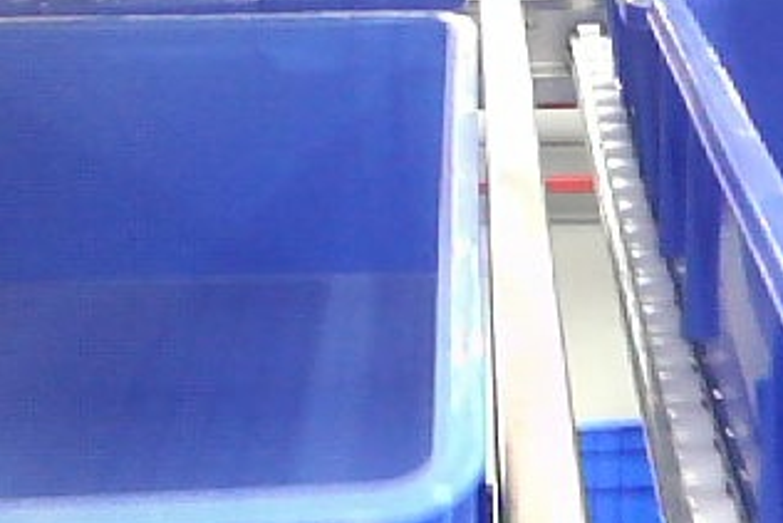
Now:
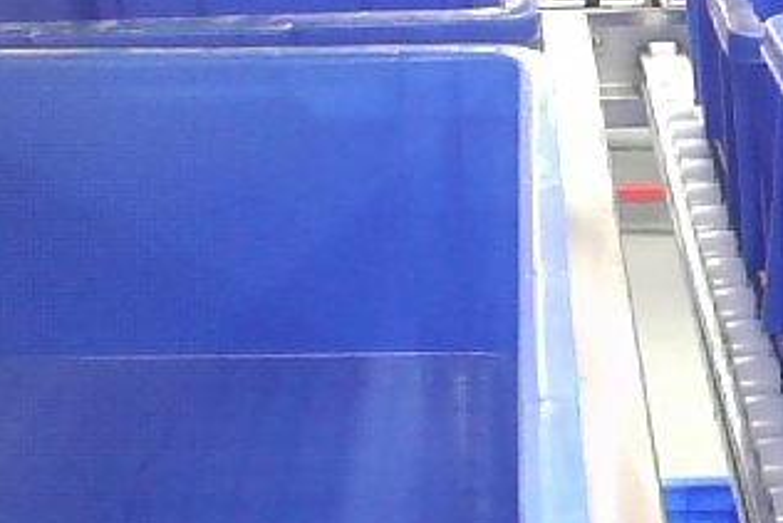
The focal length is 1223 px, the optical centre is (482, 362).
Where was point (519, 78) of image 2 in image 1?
[447, 35]
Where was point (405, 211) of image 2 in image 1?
[356, 152]
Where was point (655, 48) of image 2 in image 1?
[582, 30]
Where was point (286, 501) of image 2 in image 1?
[261, 387]
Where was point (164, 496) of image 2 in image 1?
[160, 385]
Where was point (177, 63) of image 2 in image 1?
[165, 28]
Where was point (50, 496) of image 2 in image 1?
[65, 387]
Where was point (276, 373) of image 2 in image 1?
[249, 292]
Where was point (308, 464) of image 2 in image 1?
[278, 360]
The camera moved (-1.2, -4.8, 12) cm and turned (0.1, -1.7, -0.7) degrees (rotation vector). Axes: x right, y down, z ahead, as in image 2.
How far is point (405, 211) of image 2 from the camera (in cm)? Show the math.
Match in image 1: (356, 152)
Lens distortion: small
Corrected for the turn = (356, 152) rotated by (-0.1, 1.7, 0.7) degrees = (395, 153)
Shift in y = 153 - 211 = -58 px
Pixels from centre = 153 - 362 = -209 px
Depth = (focal length · move down - pixels from centre · move ahead) / shift = (1223 · (-4.8) - (-209) · 12) / (-58) = (-5870.4 - (-2508)) / (-58) = -3362.4 / (-58) = 58.0 cm
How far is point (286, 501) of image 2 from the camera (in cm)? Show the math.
Match in image 1: (261, 387)
Lens distortion: small
Corrected for the turn = (261, 387) rotated by (-0.1, 1.7, 0.7) degrees = (298, 387)
Shift in y = 387 - 501 = -114 px
Pixels from centre = 387 - 362 = 25 px
Depth = (focal length · move down - pixels from centre · move ahead) / shift = (1223 · (-4.8) - 25 · 12) / (-114) = (-5870.4 - 300) / (-114) = -6170.4 / (-114) = 54.1 cm
